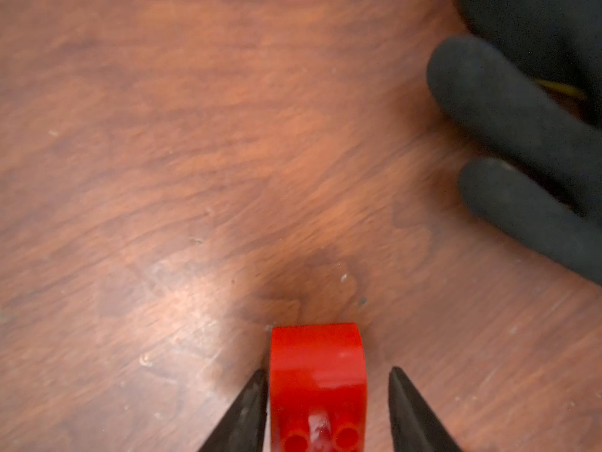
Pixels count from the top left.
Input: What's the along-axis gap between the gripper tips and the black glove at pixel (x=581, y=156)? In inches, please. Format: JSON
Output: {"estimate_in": 0.7}
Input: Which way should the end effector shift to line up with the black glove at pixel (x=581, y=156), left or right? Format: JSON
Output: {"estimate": "right"}
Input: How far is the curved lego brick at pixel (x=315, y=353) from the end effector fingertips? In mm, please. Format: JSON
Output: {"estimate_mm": 20}
